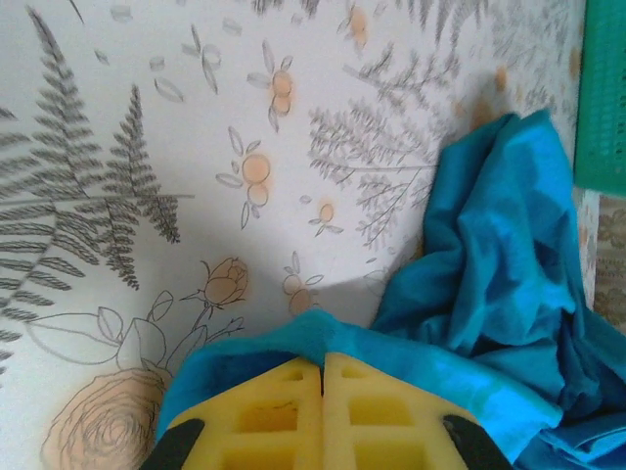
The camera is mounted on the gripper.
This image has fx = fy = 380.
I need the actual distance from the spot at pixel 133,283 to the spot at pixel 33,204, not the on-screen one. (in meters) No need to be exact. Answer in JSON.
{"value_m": 0.03}
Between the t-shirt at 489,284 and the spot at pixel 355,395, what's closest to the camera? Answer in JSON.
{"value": "spot at pixel 355,395"}
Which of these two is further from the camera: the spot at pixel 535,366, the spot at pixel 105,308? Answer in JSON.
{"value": "spot at pixel 535,366"}
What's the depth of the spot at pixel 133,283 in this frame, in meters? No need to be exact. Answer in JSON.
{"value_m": 0.12}
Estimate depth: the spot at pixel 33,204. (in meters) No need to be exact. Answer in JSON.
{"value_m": 0.10}
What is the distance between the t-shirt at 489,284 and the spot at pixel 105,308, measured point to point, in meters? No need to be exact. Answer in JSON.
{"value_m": 0.21}
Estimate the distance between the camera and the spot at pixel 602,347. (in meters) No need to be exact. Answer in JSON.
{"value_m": 0.29}
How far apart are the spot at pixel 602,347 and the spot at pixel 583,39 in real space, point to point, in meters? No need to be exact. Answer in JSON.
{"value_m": 0.41}
